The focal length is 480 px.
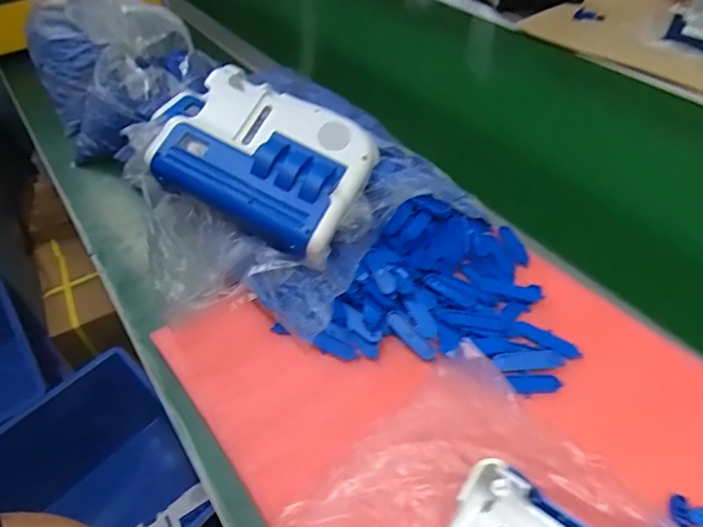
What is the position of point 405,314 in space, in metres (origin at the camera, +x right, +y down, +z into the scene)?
(0.049, 0.045, 0.430)

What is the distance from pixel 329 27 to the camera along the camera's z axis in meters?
1.420

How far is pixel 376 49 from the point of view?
4.506 feet

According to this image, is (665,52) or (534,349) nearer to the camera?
(534,349)

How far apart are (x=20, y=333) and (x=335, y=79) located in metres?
1.124

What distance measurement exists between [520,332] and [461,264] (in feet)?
0.289

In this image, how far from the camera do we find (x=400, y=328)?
1.393 feet

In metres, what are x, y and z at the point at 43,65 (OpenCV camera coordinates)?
(-0.406, -0.260, 0.634)

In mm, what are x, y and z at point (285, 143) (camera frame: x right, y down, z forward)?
(-60, -109, 438)

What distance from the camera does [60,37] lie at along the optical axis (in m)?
0.654

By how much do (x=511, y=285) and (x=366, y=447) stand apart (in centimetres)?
20.8

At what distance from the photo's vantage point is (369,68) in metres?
1.395

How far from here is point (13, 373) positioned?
1300 millimetres

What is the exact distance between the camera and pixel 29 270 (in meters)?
1.257

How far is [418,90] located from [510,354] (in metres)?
1.083

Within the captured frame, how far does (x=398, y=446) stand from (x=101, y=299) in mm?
967

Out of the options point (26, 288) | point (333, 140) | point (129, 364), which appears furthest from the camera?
point (26, 288)

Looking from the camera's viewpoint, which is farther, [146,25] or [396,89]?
[396,89]

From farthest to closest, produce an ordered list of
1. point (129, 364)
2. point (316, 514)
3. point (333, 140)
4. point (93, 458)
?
point (93, 458) → point (129, 364) → point (333, 140) → point (316, 514)

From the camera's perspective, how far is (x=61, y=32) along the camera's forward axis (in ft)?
2.144

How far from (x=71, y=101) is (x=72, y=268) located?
2.227 ft

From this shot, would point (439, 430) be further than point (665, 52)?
No

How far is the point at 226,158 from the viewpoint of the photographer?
427mm
